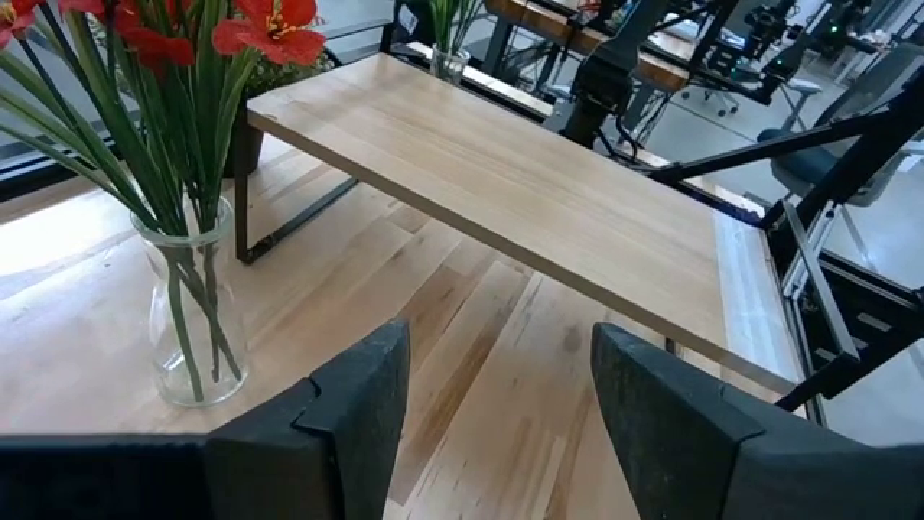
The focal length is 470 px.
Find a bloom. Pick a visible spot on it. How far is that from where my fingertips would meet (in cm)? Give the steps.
Where the fingertips would meet: at (508, 345), depth ≈ 11.0 cm
Bloom: at (270, 29), depth ≈ 16.1 cm
Forward = object depth − fingertip depth = 16.1 − 11.0 = 5.1 cm
Right of the fingertips ≈ -7.8 cm
Down from the fingertips ≈ -10.1 cm
Straight-line distance = √(forward² + right² + down²) = √(5.1² + (-7.8)² + (-10.1)²) = 13.7 cm
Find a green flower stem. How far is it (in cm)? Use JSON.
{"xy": [175, 289], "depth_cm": 25.5}
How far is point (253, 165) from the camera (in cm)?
49.9
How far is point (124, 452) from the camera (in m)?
0.04
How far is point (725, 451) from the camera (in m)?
0.06
